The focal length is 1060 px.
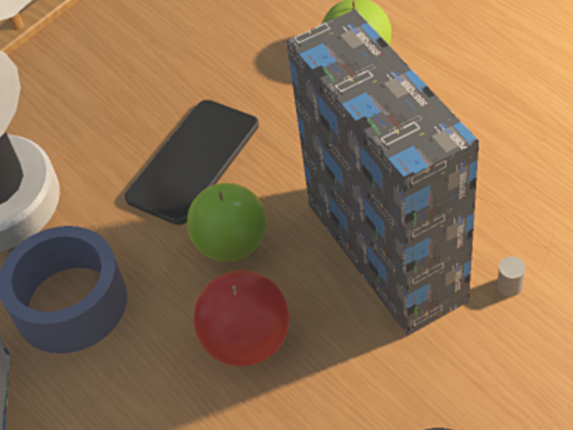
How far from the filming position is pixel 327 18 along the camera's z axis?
1044mm

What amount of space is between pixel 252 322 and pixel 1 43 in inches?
19.24

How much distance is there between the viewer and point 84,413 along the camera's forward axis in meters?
0.871

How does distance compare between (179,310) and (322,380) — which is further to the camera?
(179,310)

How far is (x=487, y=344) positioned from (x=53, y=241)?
0.379 meters

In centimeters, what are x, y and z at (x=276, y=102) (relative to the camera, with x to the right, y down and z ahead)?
(-1.0, -11.3, 105.9)

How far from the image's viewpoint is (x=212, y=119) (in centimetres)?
104.2

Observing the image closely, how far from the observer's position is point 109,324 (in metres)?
0.908

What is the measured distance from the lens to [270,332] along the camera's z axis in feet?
2.750

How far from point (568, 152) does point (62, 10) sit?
56.5 centimetres

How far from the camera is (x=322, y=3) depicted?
114.1 centimetres

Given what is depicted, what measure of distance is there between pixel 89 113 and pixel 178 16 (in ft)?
0.517

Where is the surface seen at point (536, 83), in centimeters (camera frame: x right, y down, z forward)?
(24.6, -13.0, 104.0)

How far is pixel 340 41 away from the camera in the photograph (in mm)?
804

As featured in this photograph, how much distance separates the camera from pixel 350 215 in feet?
2.855
